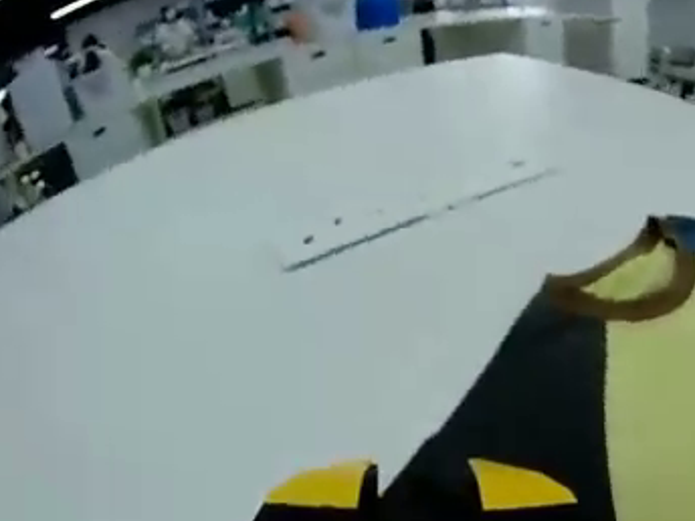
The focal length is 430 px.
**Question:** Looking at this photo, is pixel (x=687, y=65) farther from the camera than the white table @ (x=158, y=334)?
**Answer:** Yes.

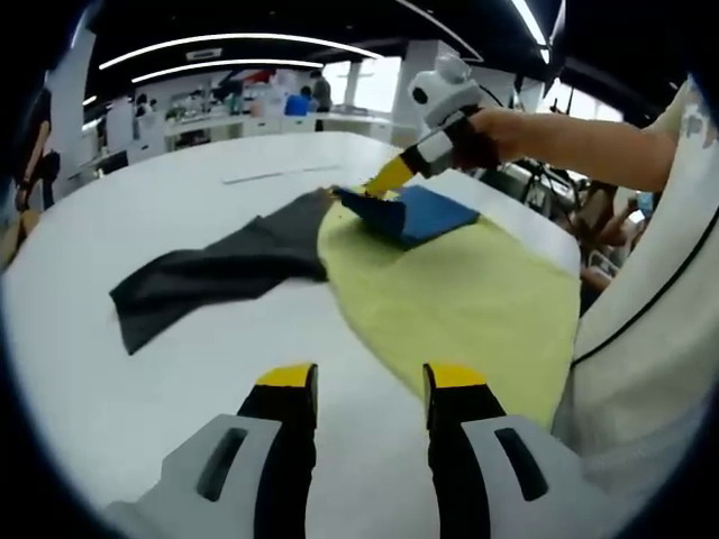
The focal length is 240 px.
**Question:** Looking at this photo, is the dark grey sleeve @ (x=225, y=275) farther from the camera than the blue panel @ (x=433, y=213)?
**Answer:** No.

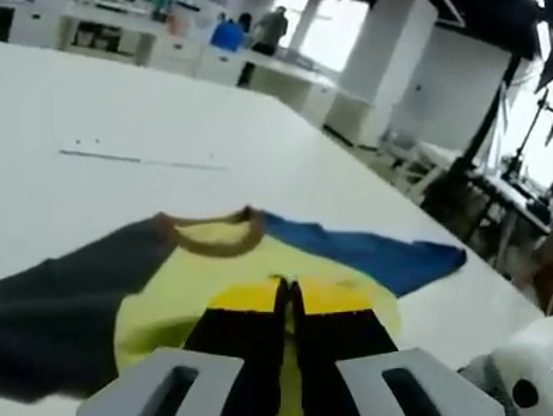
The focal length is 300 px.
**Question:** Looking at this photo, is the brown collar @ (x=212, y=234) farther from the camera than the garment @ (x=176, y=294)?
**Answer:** Yes.

